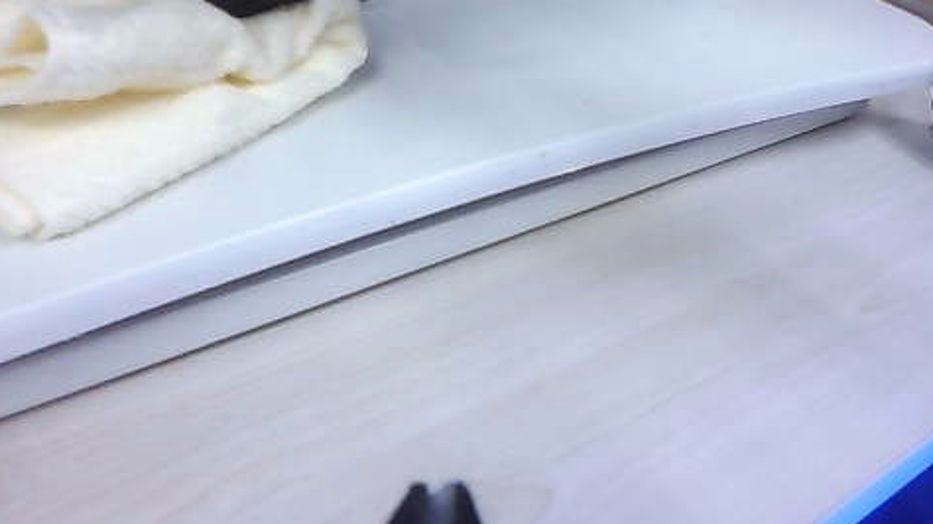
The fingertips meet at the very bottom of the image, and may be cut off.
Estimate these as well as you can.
Relative to where the hand is now, is the cloth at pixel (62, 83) left or right?
(A) left
(B) right
A

What is the forward (approach-axis) distance from the jaw tips to the cloth?
(A) 0.8 inches
(B) 1.7 inches
(C) 3.5 inches
(D) 7.1 inches
D

